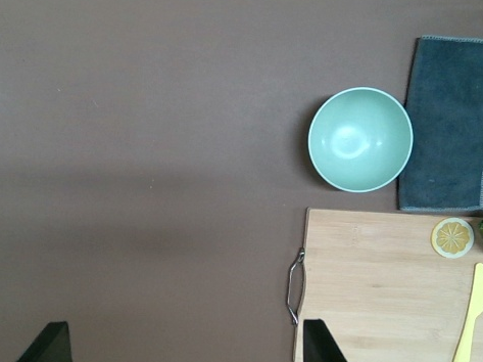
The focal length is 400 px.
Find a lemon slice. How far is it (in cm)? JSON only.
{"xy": [452, 236], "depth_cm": 55.0}
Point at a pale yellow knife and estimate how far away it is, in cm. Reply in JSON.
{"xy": [480, 288], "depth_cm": 56.1}
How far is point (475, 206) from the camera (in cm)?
55.8
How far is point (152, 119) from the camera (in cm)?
55.3
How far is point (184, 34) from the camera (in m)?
0.539
